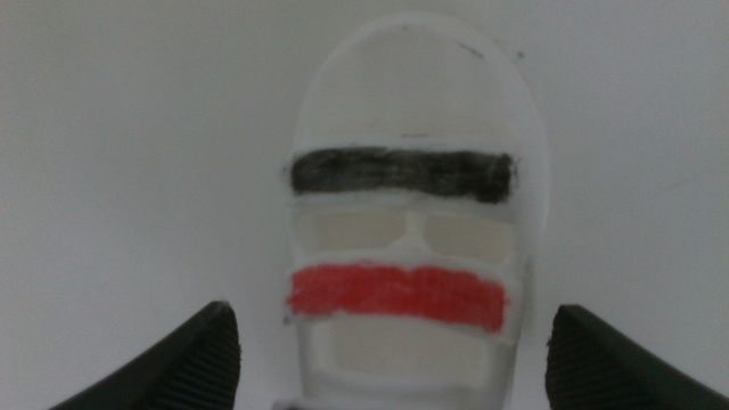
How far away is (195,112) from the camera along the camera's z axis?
0.149 metres

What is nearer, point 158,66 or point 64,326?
point 158,66

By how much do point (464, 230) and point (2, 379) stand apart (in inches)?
7.41

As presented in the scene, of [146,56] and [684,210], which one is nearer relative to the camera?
[684,210]

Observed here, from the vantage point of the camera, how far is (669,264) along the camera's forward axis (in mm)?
130

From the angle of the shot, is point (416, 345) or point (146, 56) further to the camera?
point (146, 56)

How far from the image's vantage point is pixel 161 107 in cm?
15.1

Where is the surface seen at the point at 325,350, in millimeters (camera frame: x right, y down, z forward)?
(-10, 38, 134)

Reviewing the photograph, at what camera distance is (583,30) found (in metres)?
0.120

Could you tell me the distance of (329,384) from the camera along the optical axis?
134mm

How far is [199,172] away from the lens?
0.154 meters

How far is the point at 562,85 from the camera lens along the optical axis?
12.4cm

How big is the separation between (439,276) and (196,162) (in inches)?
3.13

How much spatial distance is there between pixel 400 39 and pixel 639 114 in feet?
0.195

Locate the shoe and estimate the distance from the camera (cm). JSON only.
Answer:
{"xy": [404, 149], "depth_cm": 12.3}

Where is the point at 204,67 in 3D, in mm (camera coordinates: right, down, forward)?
(-45, -38, 145)

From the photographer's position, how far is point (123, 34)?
0.148 m

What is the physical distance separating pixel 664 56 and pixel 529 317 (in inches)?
2.88
